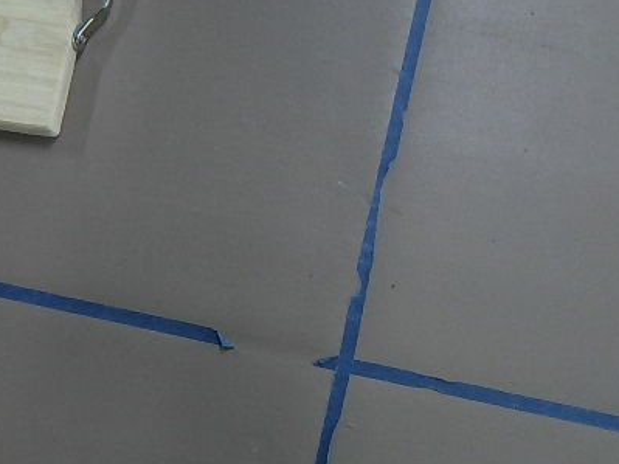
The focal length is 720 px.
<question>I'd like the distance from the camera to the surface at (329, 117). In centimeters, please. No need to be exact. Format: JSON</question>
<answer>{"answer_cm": 49}</answer>
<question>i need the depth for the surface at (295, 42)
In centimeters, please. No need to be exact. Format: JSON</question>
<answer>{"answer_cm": 50}</answer>
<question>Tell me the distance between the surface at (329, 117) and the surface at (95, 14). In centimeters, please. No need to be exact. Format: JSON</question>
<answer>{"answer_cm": 18}</answer>
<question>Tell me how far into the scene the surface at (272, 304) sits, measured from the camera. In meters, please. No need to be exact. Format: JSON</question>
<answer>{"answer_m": 0.47}</answer>
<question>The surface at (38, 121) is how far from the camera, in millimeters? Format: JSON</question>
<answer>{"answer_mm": 480}</answer>
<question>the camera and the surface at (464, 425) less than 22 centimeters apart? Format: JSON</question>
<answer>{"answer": false}</answer>
